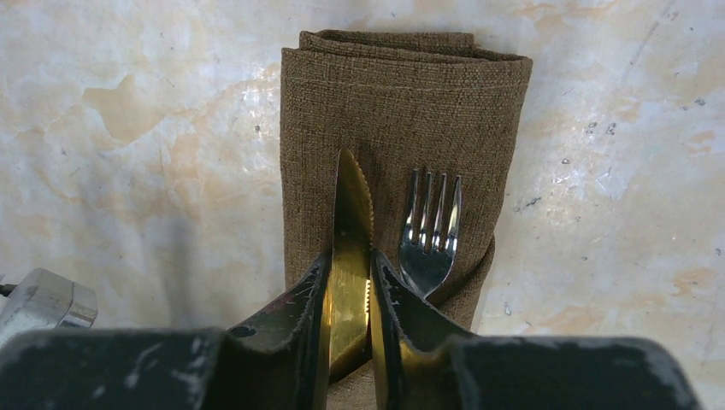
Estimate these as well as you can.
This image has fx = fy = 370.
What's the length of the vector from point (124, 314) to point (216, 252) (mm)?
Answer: about 83 millimeters
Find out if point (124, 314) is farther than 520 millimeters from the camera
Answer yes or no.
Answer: no
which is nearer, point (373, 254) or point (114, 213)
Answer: point (373, 254)
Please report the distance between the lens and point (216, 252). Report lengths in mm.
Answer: about 191 millimeters
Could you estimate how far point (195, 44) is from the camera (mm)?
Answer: about 157 millimeters
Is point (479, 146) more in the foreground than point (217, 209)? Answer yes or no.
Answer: yes
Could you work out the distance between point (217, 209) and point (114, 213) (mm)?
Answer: about 62 millimeters
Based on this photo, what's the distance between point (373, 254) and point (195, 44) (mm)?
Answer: about 117 millimeters
